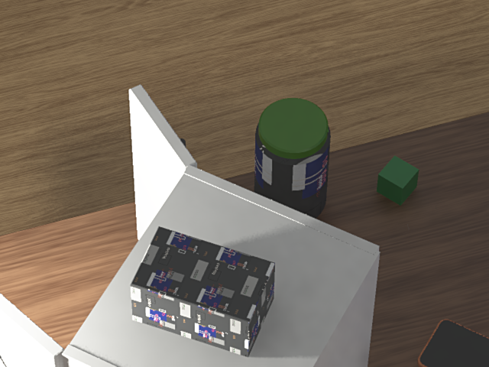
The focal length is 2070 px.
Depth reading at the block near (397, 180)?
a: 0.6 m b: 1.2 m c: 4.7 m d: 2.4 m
d: 2.4 m
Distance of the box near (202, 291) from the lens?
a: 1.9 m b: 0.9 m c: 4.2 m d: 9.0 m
a: 1.9 m
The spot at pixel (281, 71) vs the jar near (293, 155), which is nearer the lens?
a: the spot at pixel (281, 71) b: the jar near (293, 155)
b: the jar near (293, 155)
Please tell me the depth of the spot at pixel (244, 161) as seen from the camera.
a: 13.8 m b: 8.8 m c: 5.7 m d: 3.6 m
d: 3.6 m
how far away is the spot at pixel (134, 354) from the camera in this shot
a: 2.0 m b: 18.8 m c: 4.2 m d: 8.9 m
a: 2.0 m
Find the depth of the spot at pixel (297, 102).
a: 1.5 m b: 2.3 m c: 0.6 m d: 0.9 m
b: 2.3 m
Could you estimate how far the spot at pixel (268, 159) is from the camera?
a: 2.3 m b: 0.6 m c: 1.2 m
a: 2.3 m
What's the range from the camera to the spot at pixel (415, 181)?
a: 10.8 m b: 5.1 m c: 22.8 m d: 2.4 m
d: 2.4 m
